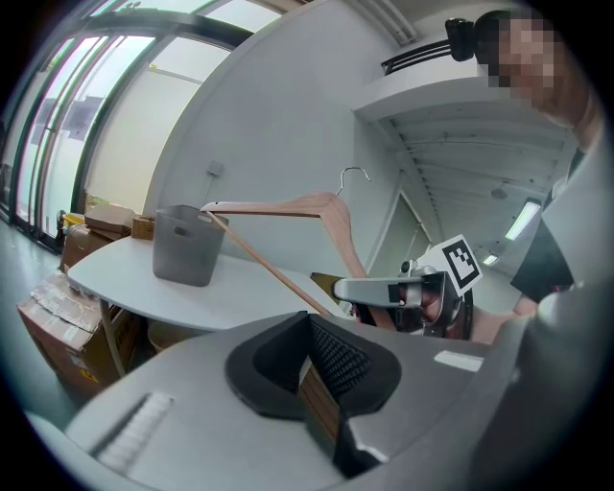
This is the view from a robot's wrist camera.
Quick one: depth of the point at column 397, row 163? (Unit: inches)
67.5 inches

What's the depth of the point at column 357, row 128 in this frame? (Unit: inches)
47.8 inches

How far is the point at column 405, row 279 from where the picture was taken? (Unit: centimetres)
14.4 centimetres

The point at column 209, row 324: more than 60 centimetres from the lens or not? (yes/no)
no

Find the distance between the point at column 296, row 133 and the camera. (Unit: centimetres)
96.8 centimetres

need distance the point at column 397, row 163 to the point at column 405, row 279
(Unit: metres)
2.297 metres

